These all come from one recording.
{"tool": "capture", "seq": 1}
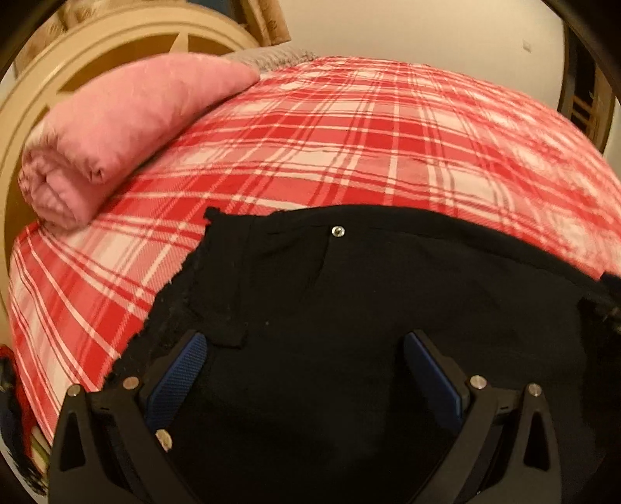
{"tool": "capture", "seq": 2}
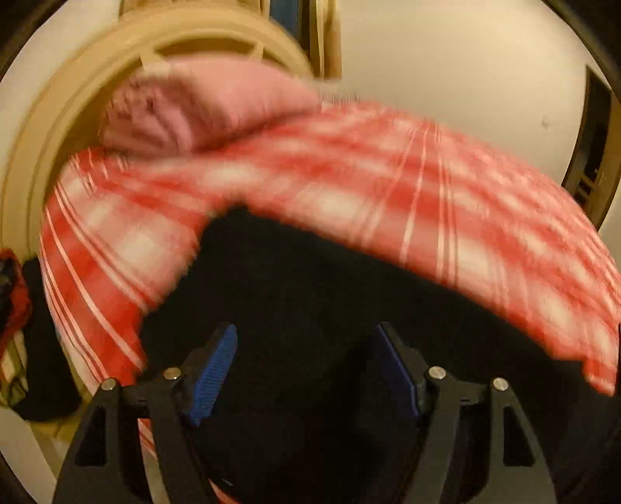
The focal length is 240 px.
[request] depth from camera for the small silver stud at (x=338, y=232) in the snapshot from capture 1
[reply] 5.7 in.
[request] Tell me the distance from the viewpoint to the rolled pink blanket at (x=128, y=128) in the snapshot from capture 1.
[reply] 8.8 in.
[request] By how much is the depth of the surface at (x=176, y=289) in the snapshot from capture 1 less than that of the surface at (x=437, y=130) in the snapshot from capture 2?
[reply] 26.5 in.
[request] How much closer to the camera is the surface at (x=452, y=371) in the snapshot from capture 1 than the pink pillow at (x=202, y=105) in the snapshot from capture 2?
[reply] 9.6 in.
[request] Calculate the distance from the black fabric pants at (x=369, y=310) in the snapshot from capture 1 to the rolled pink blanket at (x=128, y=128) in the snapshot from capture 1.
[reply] 14.3 in.
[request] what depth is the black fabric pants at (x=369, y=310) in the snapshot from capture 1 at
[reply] 4.5 in.
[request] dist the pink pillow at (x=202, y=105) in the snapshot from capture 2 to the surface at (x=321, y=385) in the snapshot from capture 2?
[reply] 17.0 in.
